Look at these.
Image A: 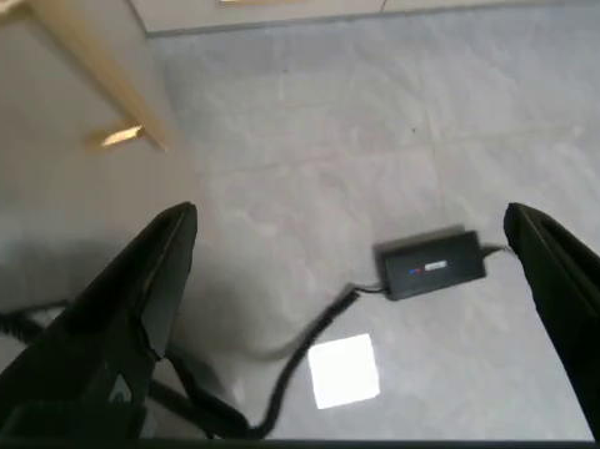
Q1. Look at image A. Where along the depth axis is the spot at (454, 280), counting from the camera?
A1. about 82.1 centimeters

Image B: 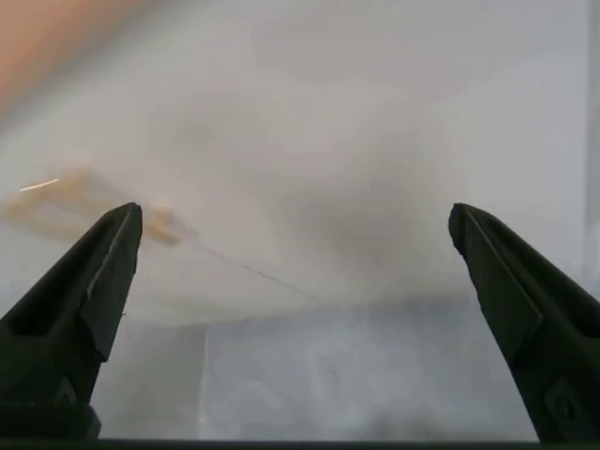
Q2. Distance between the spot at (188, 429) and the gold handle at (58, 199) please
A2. about 79.1 centimeters

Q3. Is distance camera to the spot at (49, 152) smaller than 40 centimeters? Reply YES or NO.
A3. YES

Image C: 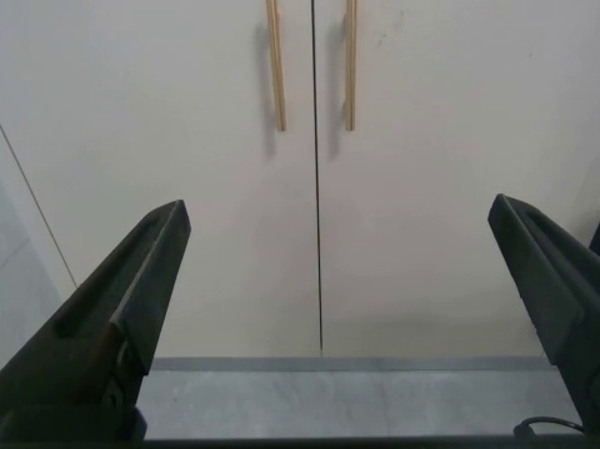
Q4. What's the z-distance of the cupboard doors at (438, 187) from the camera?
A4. about 54.6 centimeters

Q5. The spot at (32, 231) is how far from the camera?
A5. about 61.1 centimeters

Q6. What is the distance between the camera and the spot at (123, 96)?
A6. about 49.4 centimeters

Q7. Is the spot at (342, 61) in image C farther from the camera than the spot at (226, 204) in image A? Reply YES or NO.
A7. NO

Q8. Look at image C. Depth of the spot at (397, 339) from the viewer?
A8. about 72.1 centimeters

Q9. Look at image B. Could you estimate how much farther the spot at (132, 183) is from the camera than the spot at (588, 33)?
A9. about 11.4 centimeters

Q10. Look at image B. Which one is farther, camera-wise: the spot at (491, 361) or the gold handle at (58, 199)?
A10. the spot at (491, 361)

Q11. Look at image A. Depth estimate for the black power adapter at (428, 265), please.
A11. about 81.4 centimeters

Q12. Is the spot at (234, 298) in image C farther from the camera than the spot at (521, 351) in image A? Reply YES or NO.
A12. NO

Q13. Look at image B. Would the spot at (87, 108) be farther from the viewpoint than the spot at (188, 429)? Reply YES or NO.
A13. NO

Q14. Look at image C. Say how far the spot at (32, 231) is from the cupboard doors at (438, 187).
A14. about 59.1 centimeters

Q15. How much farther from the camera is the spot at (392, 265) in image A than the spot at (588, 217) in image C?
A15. 24.6 centimeters

